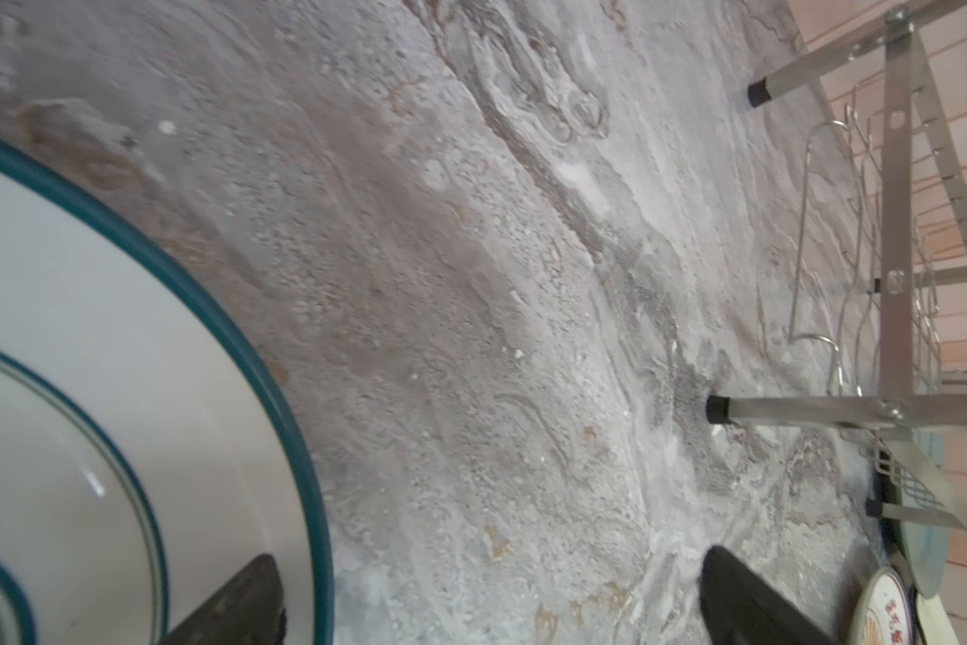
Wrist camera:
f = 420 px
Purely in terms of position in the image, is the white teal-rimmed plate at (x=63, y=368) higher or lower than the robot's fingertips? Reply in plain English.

In the image, the white teal-rimmed plate at (x=63, y=368) appears higher than the robot's fingertips.

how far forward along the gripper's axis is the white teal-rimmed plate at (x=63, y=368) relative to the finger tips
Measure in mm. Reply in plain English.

Ignoring sideways offset, the white teal-rimmed plate at (x=63, y=368) is ahead of the fingertips along the approach axis by 18 mm.

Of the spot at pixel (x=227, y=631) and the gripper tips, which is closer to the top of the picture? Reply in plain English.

The gripper tips are closer to the top edge than the spot at pixel (x=227, y=631).

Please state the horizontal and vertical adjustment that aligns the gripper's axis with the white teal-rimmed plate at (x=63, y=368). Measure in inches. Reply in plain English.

The alignment correction needed for the white teal-rimmed plate at (x=63, y=368) in the tool frame is 3.6 in to the left and 1.6 in up.

